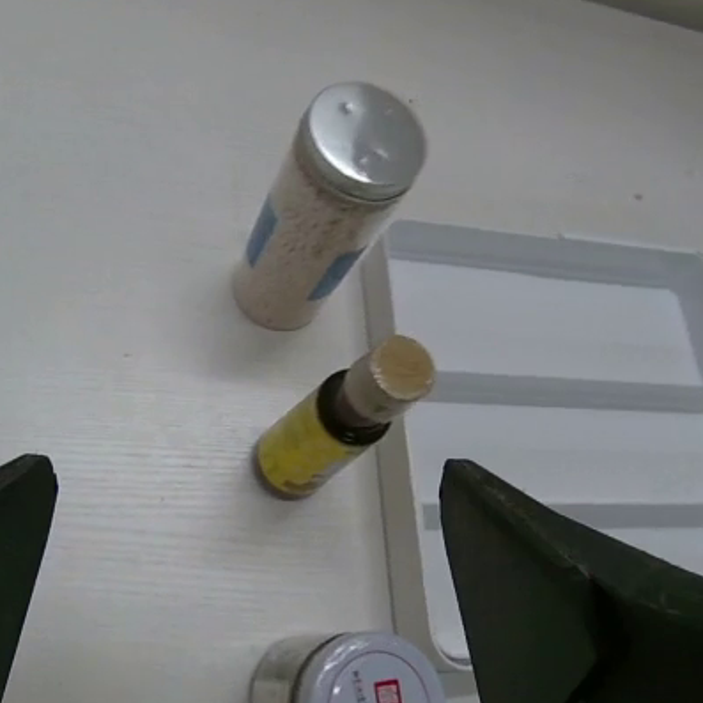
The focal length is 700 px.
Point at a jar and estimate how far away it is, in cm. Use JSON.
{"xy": [358, 149], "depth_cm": 30.5}
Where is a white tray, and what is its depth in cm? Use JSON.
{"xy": [594, 383], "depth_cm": 45.5}
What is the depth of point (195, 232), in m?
0.440
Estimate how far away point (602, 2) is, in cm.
64.9
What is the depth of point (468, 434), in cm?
43.7
